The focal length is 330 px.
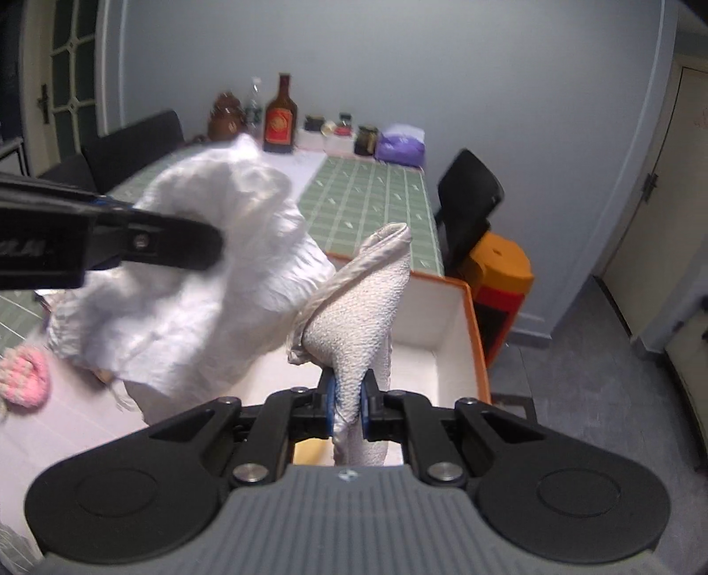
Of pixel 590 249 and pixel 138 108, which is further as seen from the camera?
pixel 590 249

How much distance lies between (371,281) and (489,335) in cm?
106.4

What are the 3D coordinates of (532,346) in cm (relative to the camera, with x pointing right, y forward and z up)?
(93.2, 151.0, -24.9)

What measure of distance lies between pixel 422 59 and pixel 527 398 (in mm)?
1389

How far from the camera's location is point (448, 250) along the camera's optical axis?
2.218 ft

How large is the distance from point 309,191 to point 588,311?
208.1 cm

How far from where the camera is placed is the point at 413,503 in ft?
0.153

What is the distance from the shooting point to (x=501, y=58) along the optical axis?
2.521 feet

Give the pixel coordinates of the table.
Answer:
(376, 195)

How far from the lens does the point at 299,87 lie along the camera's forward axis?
919 mm

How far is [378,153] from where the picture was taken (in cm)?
96.9

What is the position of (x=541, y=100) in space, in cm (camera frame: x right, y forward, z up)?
(64.0, 82.7, 66.3)

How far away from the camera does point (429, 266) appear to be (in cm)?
56.4

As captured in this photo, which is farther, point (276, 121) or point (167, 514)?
point (276, 121)

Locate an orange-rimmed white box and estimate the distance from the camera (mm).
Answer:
(465, 310), 338 mm

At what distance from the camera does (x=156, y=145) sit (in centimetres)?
80.8

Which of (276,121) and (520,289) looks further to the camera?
(520,289)

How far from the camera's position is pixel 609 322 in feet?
5.903

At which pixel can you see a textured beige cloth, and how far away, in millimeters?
(367, 310), 135 millimeters

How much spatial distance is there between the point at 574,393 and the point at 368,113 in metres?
1.534
